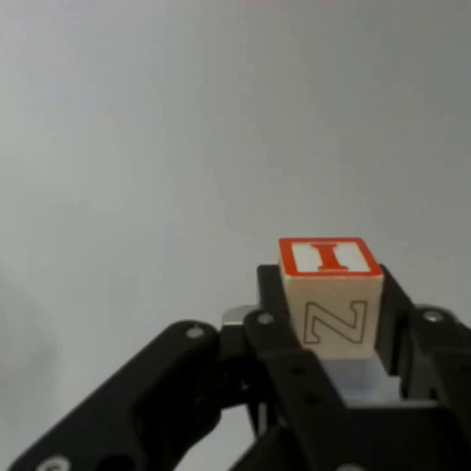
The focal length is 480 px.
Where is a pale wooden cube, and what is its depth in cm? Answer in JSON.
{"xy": [340, 320], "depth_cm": 15.1}
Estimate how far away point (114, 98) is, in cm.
18.1
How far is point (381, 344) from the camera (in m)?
0.147
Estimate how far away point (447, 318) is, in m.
0.127
